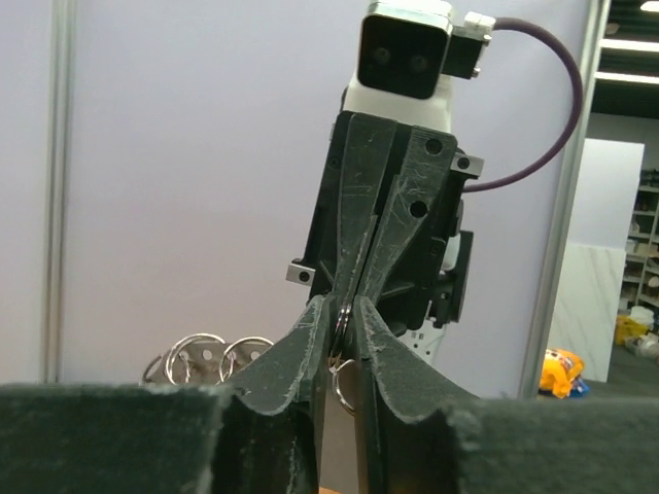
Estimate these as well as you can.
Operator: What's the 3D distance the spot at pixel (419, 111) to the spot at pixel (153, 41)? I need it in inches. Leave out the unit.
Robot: 34
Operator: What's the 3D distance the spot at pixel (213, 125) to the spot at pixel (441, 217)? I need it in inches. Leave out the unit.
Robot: 30
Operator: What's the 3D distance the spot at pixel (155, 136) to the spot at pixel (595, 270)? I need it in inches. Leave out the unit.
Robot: 146
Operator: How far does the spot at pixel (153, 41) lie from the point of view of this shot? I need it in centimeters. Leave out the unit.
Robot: 90
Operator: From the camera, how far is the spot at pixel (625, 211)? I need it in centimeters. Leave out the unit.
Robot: 352
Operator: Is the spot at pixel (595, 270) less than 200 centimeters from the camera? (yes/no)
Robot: no
